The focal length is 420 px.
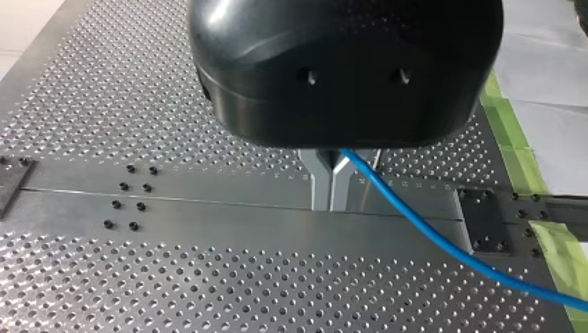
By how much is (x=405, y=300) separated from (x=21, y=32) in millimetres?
1913

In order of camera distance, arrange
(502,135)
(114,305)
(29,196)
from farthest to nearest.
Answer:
1. (502,135)
2. (29,196)
3. (114,305)

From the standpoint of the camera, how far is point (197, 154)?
0.60m

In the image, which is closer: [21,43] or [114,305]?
[114,305]

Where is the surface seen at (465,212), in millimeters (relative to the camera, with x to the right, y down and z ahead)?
(220, 44, 558)

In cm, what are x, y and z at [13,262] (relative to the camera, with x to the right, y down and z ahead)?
(-32.1, 9.4, 47.5)

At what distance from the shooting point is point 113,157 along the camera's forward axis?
585 millimetres

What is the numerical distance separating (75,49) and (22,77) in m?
0.10

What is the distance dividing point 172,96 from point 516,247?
21.39 inches

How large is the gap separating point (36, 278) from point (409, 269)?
1.386ft

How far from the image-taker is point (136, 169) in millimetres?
574

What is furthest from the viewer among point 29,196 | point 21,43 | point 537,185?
point 21,43

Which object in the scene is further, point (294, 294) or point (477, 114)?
point (477, 114)

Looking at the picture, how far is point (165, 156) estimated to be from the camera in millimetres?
594

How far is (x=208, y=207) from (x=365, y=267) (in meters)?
0.21

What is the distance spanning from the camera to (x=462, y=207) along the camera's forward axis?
1.848 ft

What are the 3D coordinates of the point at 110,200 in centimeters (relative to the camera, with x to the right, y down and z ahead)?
(-24.0, 2.7, 53.8)

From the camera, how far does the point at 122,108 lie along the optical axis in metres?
0.65

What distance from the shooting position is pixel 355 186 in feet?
1.91

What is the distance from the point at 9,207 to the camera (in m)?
0.52

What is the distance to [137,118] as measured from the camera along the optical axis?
63.9 cm

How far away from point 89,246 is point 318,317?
27.8 centimetres

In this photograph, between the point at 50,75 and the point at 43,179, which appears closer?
the point at 43,179
